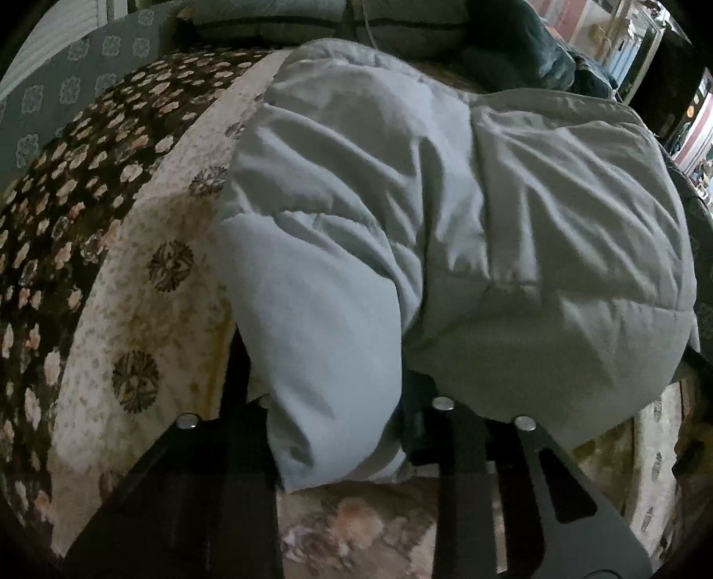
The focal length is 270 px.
Depth comparison of pixel (x=129, y=261) and pixel (x=265, y=330): the farther is pixel (x=129, y=261).
The z-distance from the camera to pixel (x=130, y=218) is 18.5 cm.
From where the picture was taken, pixel (x=193, y=417) is about 6.6 cm away.
Seen from the camera, pixel (x=323, y=380) lies at a depth of 6.2 cm.
The distance between the camera and pixel (x=259, y=59) comes out to 39.2 cm.
The Euclidean distance from pixel (x=130, y=218) to pixel (x=259, y=59) measures 44.8 cm.
From where the picture was taken, pixel (x=174, y=277) is about 16.9 cm away.
